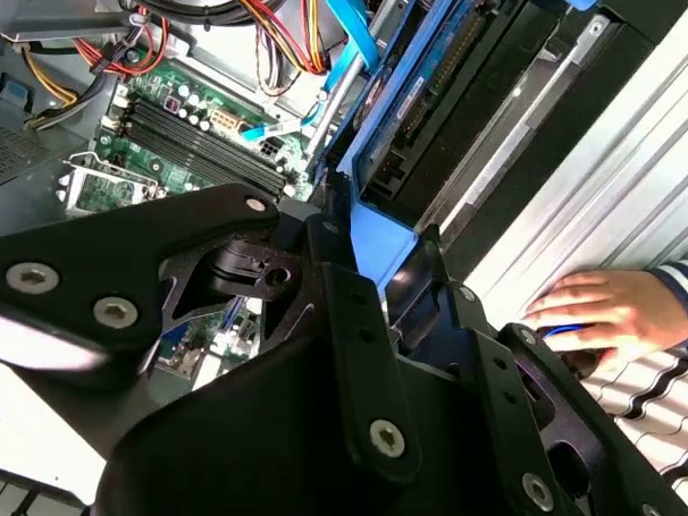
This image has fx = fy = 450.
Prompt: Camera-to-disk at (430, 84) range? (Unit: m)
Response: about 0.133 metres

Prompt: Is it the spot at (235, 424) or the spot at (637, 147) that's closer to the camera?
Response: the spot at (235, 424)

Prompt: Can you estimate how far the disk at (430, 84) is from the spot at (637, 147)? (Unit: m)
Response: about 0.324 metres

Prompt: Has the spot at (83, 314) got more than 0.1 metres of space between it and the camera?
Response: no

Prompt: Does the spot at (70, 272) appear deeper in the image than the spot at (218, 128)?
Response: no

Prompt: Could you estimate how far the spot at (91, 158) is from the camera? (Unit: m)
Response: about 0.364 metres

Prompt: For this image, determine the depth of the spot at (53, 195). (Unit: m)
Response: about 0.356 metres

